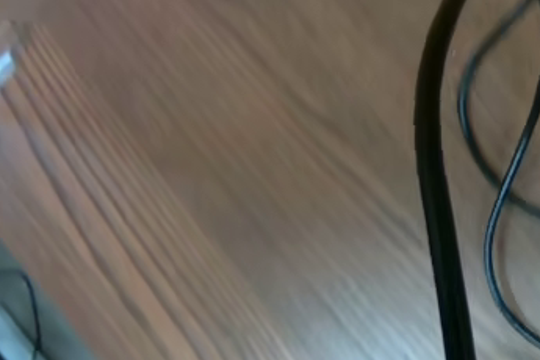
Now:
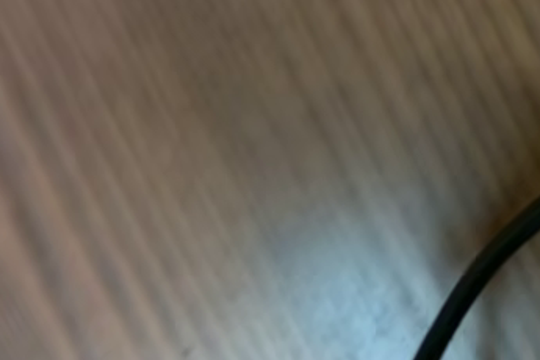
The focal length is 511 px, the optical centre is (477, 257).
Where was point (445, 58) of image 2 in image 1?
[197, 69]
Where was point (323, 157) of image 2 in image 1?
[167, 118]
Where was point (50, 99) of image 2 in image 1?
[62, 129]
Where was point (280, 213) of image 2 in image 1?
[157, 147]
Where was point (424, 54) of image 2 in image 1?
[191, 69]
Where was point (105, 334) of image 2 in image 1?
[96, 230]
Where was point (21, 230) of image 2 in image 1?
[55, 192]
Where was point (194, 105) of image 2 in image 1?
[117, 113]
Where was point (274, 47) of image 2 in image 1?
[141, 82]
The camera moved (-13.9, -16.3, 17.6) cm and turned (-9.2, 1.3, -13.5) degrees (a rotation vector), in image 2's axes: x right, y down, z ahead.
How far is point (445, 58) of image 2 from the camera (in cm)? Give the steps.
In image 1: (197, 69)
Lens distortion: small
Corrected for the turn = (197, 69) rotated by (9.2, -1.3, 13.5) degrees = (223, -104)
Parallax in x = 223 - 445 = -222 px
Pixels from centre = 223 - 477 = -254 px
Depth = (focal length × move right - pixels from centre × move ahead) / parallax = (511 × (-13.9) - (-254) × 17.6) / (-222) = (-7102.9 - (-4470.4)) / (-222) = -2632.5 / (-222) = 11.9 cm
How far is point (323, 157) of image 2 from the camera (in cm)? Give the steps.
In image 1: (167, 118)
Lens distortion: small
Corrected for the turn = (167, 118) rotated by (9.2, -1.3, 13.5) degrees = (183, -55)
Parallax in y = -55 - 157 = -212 px
Pixels from centre = -55 - 257 = -312 px
Depth = (focal length × move down - pixels from centre × move ahead) / parallax = (511 × (-16.3) - (-312) × 17.6) / (-212) = (-8329.3 - (-5491.2)) / (-212) = -2838.1 / (-212) = 13.4 cm
